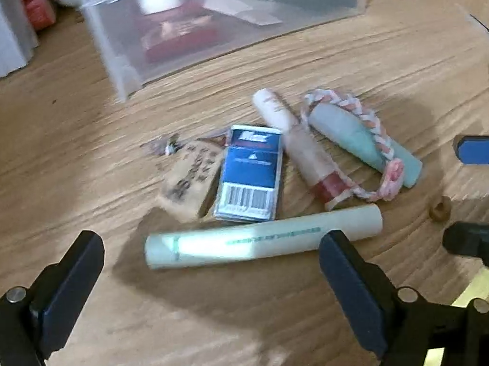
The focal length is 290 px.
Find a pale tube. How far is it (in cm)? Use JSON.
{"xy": [269, 238], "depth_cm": 11.7}
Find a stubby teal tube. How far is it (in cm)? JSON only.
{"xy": [341, 127], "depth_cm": 15.1}
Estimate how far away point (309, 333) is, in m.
0.104
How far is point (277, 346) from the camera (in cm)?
10.2
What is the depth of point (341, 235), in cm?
9.8
